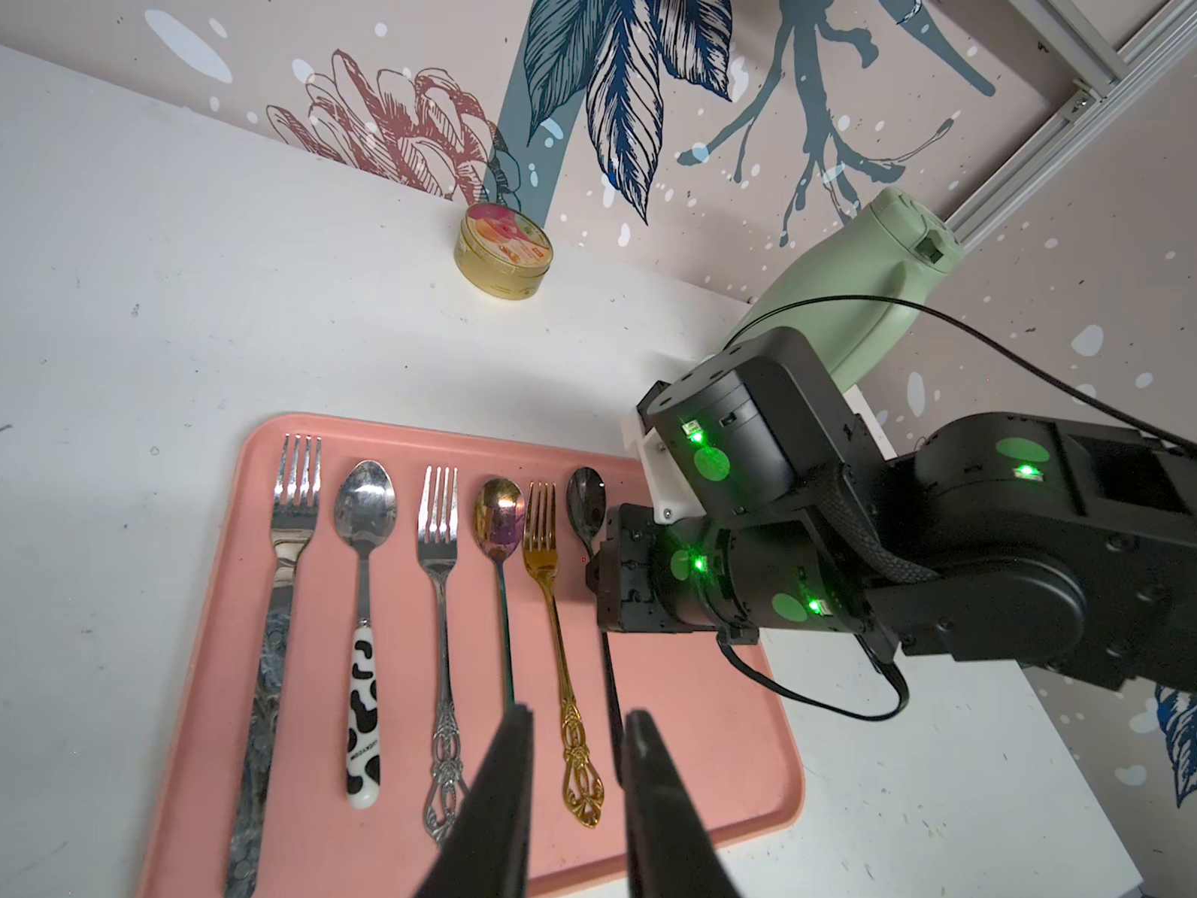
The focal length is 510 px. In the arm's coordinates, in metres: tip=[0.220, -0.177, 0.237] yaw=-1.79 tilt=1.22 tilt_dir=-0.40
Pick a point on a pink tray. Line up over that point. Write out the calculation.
Pink tray: pixel (334, 850)
Spot straight below the gripper: (377, 832)
Error right in the image ≈ -0.019 m
Error up in the image ≈ -0.007 m
Image right, in the arm's axes = (cos(yaw), sin(yaw)) = (cos(-1.79), sin(-1.79)) = (-0.217, -0.976)
Image up, in the arm's axes = (-sin(yaw), cos(yaw)) = (0.976, -0.217)
Move = error right · image right + error up · image up = -0.019 · (-0.217, -0.976) + (-0.007) · (0.976, -0.217) = (-0.003, 0.020) m
New position = tip + move = (0.220, -0.177) + (-0.003, 0.020) = (0.217, -0.157) m
Length of the move = √((-0.003)² + 0.020²) = 0.02022 m
Lined up before the move (within 0.02 m)? 0.02022 ≥ 0.02, so no
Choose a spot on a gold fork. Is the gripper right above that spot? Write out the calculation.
Gold fork: pixel (540, 534)
Spot straight below the gripper: (377, 832)
Error right in the image ≈ 0.073 m
Error up in the image ≈ 0.176 m
Image right, in the arm's axes = (cos(yaw), sin(yaw)) = (cos(-1.79), sin(-1.79)) = (-0.217, -0.976)
Image up, in the arm's axes = (-sin(yaw), cos(yaw)) = (0.976, -0.217)
Move = error right · image right + error up · image up = 0.073 · (-0.217, -0.976) + 0.176 · (0.976, -0.217) = (0.156, -0.109) m
New position = tip + move = (0.220, -0.177) + (0.156, -0.109) = (0.376, -0.286) m
Length of the move = √(0.156² + (-0.109)²) = 0.190 m
Lined up (within 0.02 m)? 0.190 ≥ 0.02, so no
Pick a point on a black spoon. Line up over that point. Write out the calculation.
Black spoon: pixel (585, 486)
Spot straight below the gripper: (377, 832)
Error right in the image ≈ 0.101 m
Error up in the image ≈ 0.212 m
Image right, in the arm's axes = (cos(yaw), sin(yaw)) = (cos(-1.79), sin(-1.79)) = (-0.217, -0.976)
Image up, in the arm's axes = (-sin(yaw), cos(yaw)) = (0.976, -0.217)
Move = error right · image right + error up · image up = 0.101 · (-0.217, -0.976) + 0.212 · (0.976, -0.217) = (0.185, -0.145) m
New position = tip + move = (0.220, -0.177) + (0.185, -0.145) = (0.405, -0.322) m
Length of the move = √(0.185² + (-0.145)²) = 0.235 m
Lined up before the move (within 0.02 m)? 0.235 ≥ 0.02, so no
